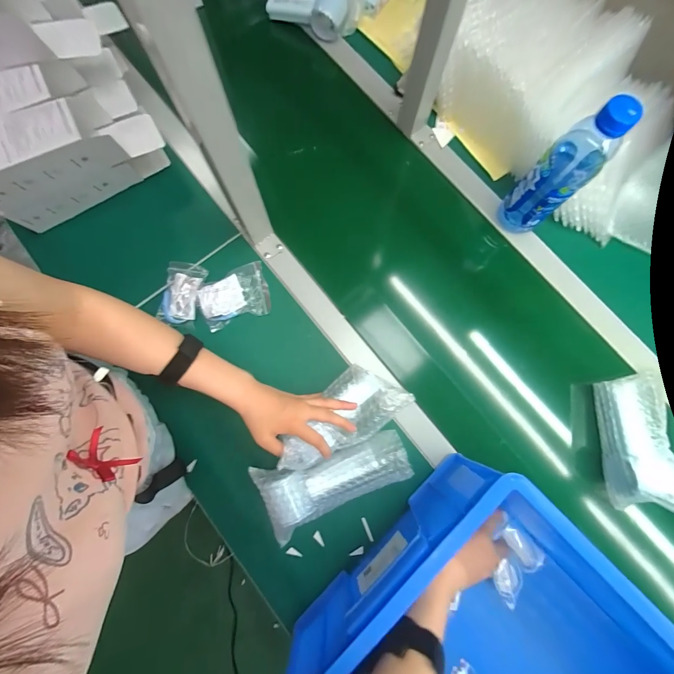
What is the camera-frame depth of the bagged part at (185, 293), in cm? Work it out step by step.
Opposite edges: (189, 263), (176, 324)
True size across the view ≈ 9.9 cm
Apparent size = √((189 − 176)² + (324 − 263)²) = 62 px
Focal length ≈ 320 px
Distance = focal length × true size ÷ apparent size = 320 × 9.9 ÷ 62 = 51.1 cm
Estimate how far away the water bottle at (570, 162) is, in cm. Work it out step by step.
Opposite edges: (501, 224), (640, 102)
True size across the view ≈ 26.4 cm
Apparent size = √((640 − 501)² + (224 − 102)²) = 185 px
Distance = focal length × true size ÷ apparent size = 320 × 26.4 ÷ 185 = 45.7 cm
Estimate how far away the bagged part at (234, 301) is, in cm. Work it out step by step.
Opposite edges: (199, 308), (267, 284)
True size across the view ≈ 11.6 cm
Apparent size = √((267 − 199)² + (308 − 284)²) = 72 px
Distance = focal length × true size ÷ apparent size = 320 × 11.6 ÷ 72 = 51.6 cm
